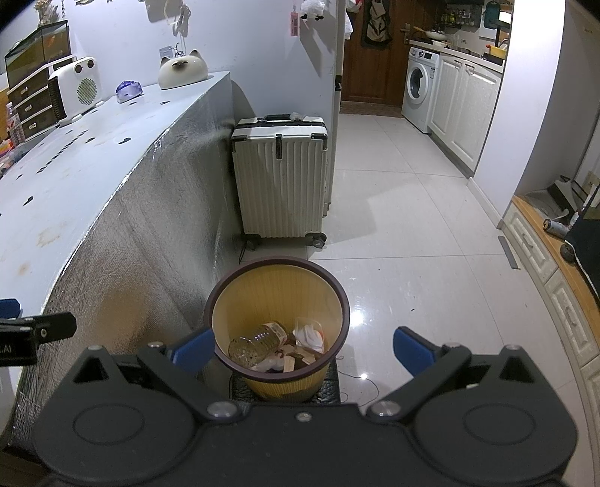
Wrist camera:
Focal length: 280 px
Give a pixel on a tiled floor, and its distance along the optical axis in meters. (413, 232), 1.3 m
